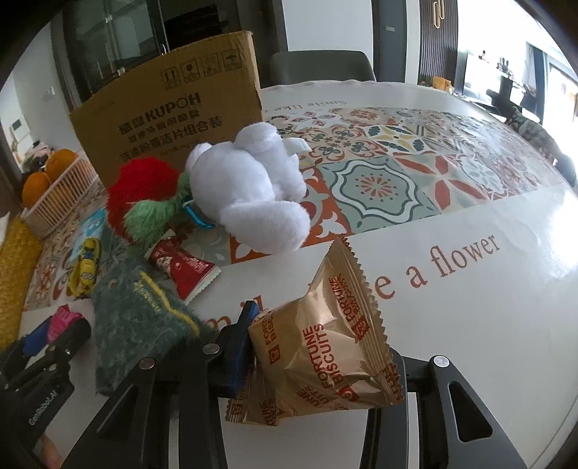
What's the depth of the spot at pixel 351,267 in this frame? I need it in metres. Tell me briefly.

From the viewpoint of this photo, the spot at pixel 351,267 is 0.08 m away.

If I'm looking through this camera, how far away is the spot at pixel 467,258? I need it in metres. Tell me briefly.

The camera is separated from the spot at pixel 467,258 by 0.14 m.

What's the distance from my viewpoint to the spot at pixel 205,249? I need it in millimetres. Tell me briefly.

The camera sees the spot at pixel 205,249 at a depth of 167 mm.

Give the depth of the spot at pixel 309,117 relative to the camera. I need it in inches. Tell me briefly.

Relative to the camera, the spot at pixel 309,117 sits at a depth of 13 in.

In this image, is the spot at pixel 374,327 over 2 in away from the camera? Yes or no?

Yes

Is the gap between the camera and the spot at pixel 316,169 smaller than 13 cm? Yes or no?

No

